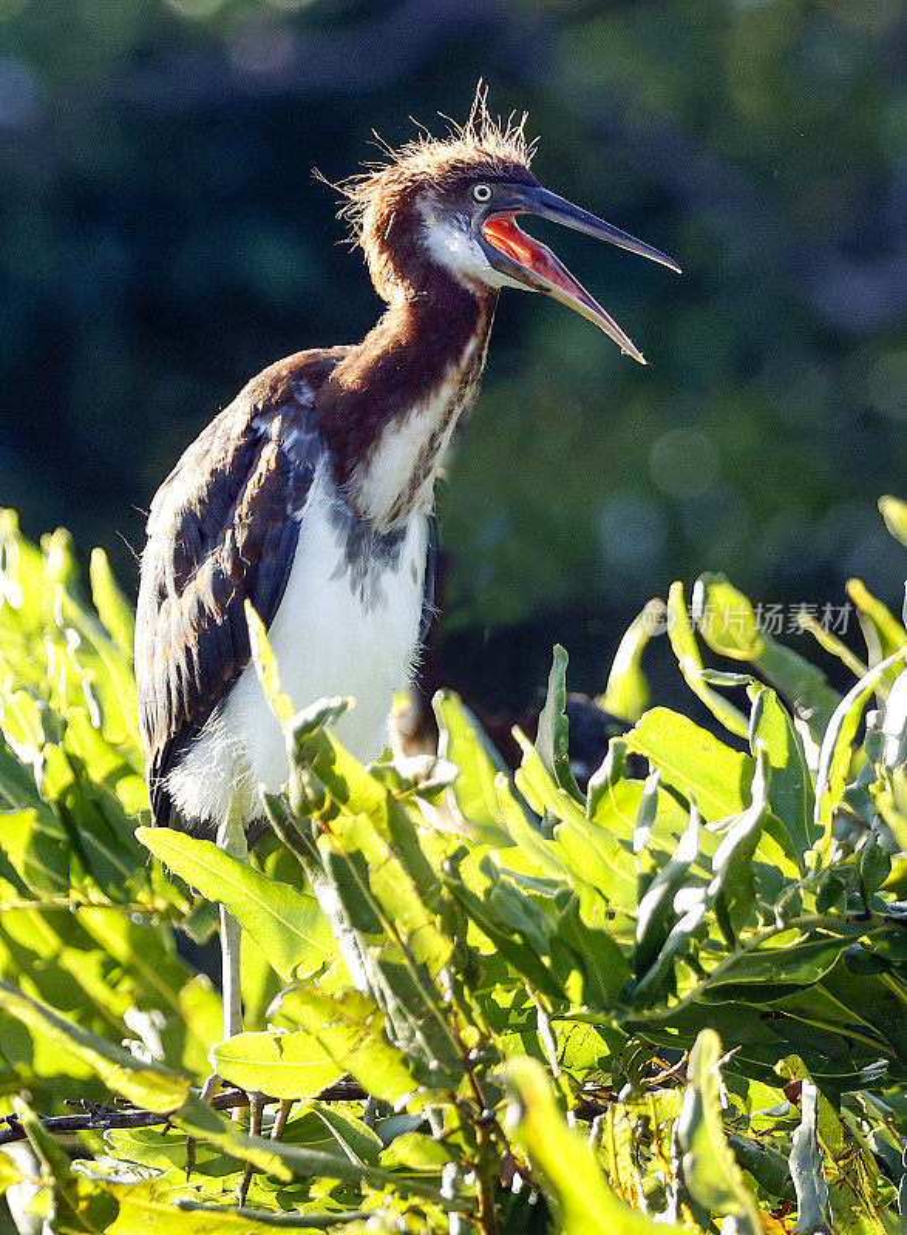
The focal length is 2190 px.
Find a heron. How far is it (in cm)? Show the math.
Pixel: (337, 491)
Edges: (229, 1031), (523, 121)
Size in the image = √((523 - 229)² + (1031 - 121)²) = 956 px
True size ≈ 38.0 cm
Distance from the camera = focal length × true size / size in the image = 2190 × 38.0 / 956 = 87.1 cm
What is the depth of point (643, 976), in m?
0.476
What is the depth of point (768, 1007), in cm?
49.2
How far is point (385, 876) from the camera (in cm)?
46.6
